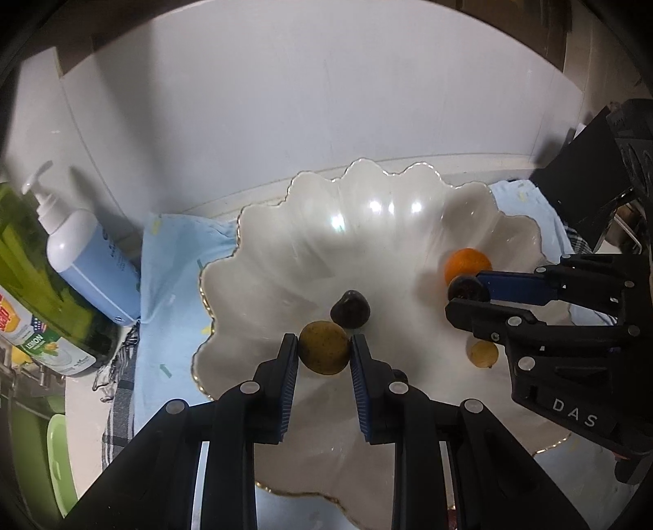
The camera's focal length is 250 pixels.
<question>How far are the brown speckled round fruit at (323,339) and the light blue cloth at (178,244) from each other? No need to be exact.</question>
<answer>Approximately 0.18 m</answer>
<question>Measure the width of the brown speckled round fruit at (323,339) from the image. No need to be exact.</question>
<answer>Approximately 0.02 m</answer>
